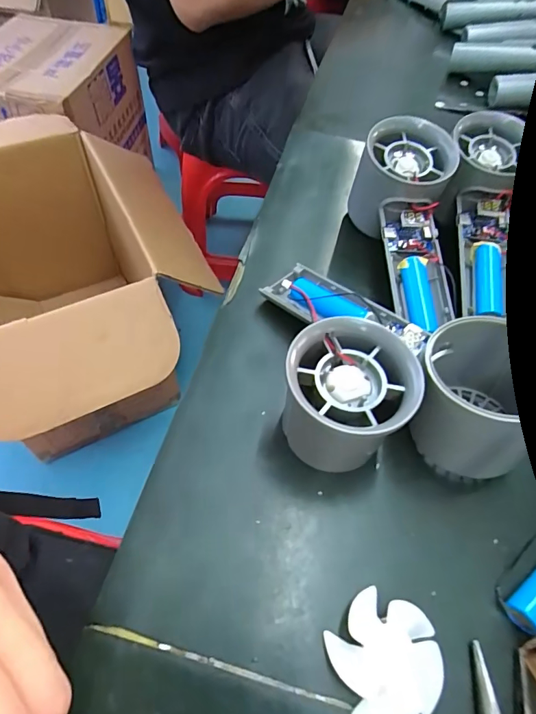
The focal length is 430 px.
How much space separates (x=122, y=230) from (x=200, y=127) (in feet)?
1.295

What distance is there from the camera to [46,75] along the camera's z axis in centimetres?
104.5

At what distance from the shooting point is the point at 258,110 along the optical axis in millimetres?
734

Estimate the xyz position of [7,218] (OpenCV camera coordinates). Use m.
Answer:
(-0.621, -0.329, 1.021)

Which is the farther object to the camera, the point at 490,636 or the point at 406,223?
the point at 406,223

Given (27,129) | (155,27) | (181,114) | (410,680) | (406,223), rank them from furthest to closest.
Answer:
(27,129) > (181,114) > (155,27) > (406,223) > (410,680)

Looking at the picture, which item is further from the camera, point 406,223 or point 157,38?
point 157,38

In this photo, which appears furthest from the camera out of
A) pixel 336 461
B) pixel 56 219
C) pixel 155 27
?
pixel 56 219

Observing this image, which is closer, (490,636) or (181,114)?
(490,636)

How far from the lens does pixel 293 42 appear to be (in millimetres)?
725

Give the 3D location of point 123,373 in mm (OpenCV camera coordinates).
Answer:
(-217, 24, 643)

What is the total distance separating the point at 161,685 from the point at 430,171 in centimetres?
29.7

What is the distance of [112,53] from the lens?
3.629 feet

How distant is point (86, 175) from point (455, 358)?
0.997m

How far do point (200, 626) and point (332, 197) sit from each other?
296 millimetres

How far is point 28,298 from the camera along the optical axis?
1141mm

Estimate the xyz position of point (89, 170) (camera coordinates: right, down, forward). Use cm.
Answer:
(-39.8, -41.6, 95.7)

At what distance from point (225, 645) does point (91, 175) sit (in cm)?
102.9

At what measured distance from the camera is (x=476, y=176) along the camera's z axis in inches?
10.92

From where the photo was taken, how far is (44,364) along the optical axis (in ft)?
2.026

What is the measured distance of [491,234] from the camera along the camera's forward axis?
10.78 inches

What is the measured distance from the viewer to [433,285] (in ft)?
0.866

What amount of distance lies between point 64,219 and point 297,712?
113.5 centimetres
